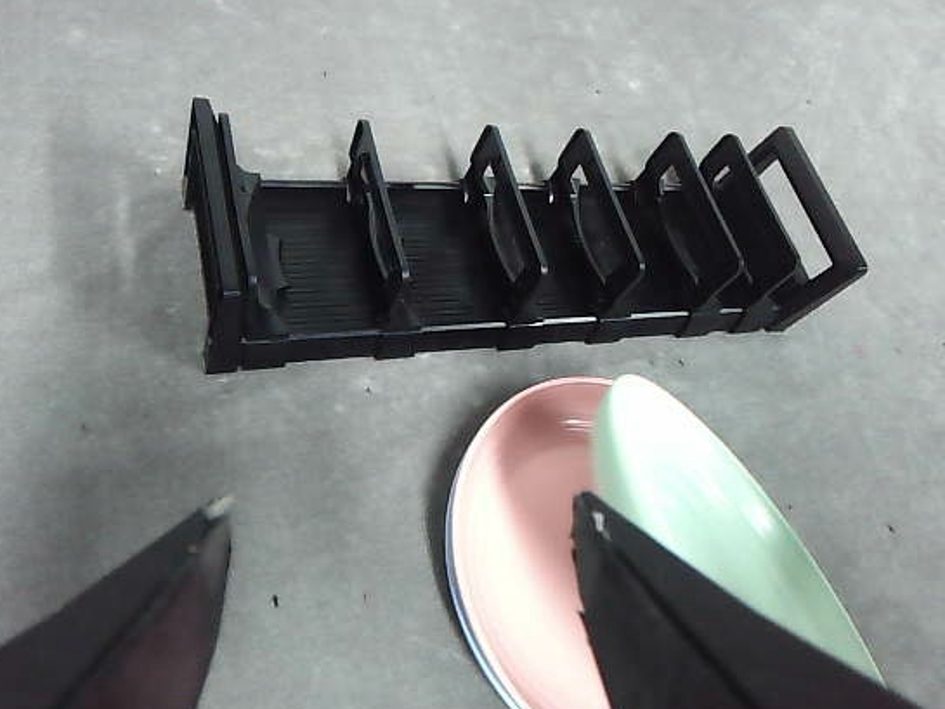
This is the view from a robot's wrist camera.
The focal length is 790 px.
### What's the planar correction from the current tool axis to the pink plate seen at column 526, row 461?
The sideways and vertical offset from the gripper's axis to the pink plate seen at column 526, row 461 is 0.066 m right and 0.145 m down.

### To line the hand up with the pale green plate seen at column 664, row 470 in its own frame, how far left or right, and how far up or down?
To center the pale green plate seen at column 664, row 470 on the tool axis, the gripper moves 0.130 m right and 0.132 m down.

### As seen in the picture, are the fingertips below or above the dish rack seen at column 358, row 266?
In the picture, the fingertips are below the dish rack seen at column 358, row 266.

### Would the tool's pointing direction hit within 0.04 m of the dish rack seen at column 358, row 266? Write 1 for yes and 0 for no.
0

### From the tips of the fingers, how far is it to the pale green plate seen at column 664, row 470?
Around 0.303 m to the pale green plate seen at column 664, row 470.

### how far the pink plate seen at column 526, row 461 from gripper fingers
Distance is 0.314 m.

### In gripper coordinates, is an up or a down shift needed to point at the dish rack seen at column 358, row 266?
In the gripper's frame, pointing straight at the dish rack seen at column 358, row 266 requires the gripper to move down.

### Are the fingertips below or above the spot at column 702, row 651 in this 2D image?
The fingertips appear above the spot at column 702, row 651 in the 2D image.

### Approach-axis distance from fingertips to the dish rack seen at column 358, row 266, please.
Close to 0.347 m.

